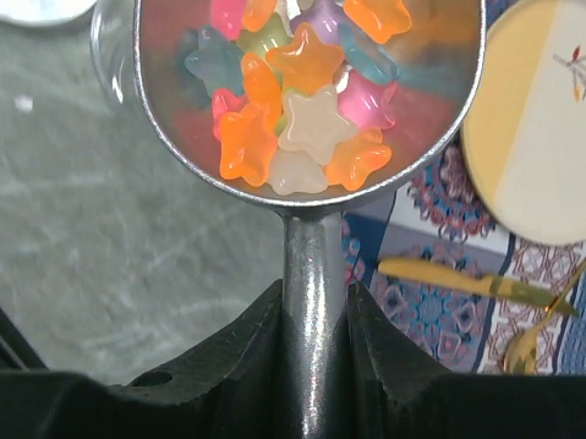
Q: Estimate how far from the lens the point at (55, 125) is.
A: Its depth is about 291 mm.
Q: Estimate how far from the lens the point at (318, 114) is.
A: Its depth is about 129 mm.
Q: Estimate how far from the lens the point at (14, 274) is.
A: Its depth is about 292 mm.
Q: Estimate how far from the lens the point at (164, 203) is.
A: Its depth is about 312 mm.
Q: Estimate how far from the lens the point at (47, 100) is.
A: Its depth is about 289 mm.
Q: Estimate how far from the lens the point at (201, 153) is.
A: Its depth is about 120 mm.
